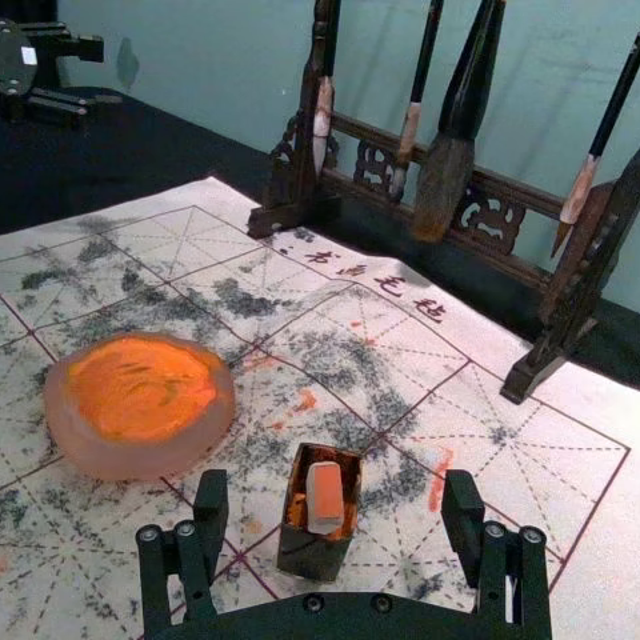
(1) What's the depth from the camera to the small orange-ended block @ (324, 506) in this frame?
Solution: Approximately 7 in.
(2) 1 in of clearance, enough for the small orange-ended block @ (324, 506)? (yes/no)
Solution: Yes.
